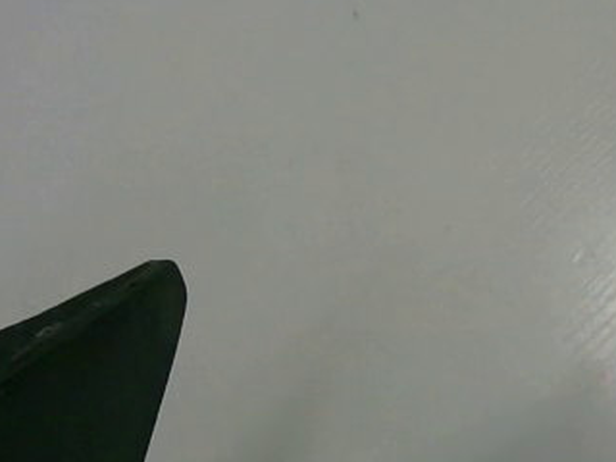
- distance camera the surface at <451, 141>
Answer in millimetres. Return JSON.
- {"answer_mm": 308}
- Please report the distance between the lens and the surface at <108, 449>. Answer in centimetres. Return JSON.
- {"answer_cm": 12.8}
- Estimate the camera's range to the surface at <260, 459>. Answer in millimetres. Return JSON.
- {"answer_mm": 304}
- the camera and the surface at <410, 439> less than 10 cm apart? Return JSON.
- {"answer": false}
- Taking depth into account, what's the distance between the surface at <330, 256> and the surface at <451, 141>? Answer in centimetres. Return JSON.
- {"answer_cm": 6.9}
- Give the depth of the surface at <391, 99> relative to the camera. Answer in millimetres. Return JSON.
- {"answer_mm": 321}
